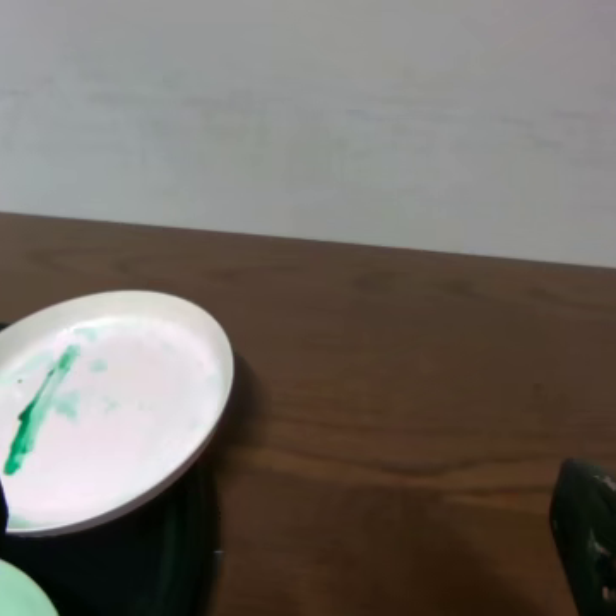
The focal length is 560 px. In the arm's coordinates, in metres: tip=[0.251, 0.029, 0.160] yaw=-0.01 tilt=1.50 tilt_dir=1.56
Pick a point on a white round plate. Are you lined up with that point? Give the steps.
White round plate: pixel (79, 402)
Where the gripper would land if lowered vertically: below the picture
Offset right in the picture ≈ -0.118 m
Offset up in the picture ≈ 0.206 m
Picture right, in the arm's axes = (cos(yaw), sin(yaw)) = (cos(-0.01), sin(-0.01)) = (1.000, -0.010)
Picture up, in the arm's axes = (-sin(yaw), cos(yaw)) = (0.010, 1.000)
Move = offset right × picture right + offset up × picture up = -0.118 × (1.000, -0.010) + 0.206 × (0.010, 1.000) = (-0.116, 0.207) m
Goal = tip + move = (0.251, 0.029) + (-0.116, 0.207) = (0.135, 0.236) m
Length of the move = √((-0.116)² + 0.207²) = 0.237 m
Lined up (within 0.02 m)? 0.237 ≥ 0.02, so no
